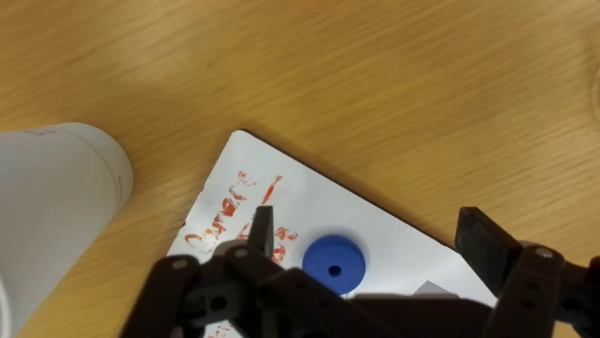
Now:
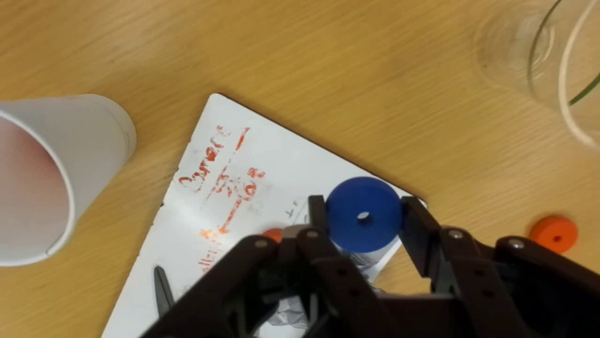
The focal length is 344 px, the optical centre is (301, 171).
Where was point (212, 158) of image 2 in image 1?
[229, 213]
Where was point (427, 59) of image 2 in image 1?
[528, 97]
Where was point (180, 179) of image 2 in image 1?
[186, 237]
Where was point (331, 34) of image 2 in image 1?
[401, 59]
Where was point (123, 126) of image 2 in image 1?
[116, 167]
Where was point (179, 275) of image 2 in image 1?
out of view
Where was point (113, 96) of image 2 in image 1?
[107, 127]
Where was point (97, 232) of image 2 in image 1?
[77, 293]
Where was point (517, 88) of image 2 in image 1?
out of view
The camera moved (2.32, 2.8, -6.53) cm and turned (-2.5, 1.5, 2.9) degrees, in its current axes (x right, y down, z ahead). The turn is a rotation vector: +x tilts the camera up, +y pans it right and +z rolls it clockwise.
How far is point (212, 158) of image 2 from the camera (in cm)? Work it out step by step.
Match in image 1: (229, 213)
Lens distortion: small
Without the rotation = (229, 213) rotated by (2.5, -1.5, -2.9) degrees = (222, 202)
Shift in y = 202 - 158 = 44 px
Pixels from centre = 202 - 171 = 31 px
Depth = (focal length × move down - pixels from centre × move ahead) / shift = (344 × 2.8 - 31 × (-6.53)) / 44 = (963.2 - (-202.43)) / 44 = 1165.63 / 44 = 26.5 cm
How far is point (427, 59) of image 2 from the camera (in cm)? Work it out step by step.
Match in image 1: (528, 97)
Lens distortion: small
Without the rotation = (528, 97) rotated by (2.5, -1.5, -2.9) degrees = (513, 71)
Shift in x = 513 - 427 = 86 px
Pixels from centre = 513 - 301 = 212 px
Depth = (focal length × move right - pixels from centre × move ahead) / shift = (344 × 2.32 - 212 × (-6.53)) / 86 = (798.08 - (-1384.36)) / 86 = 2182.44 / 86 = 25.4 cm
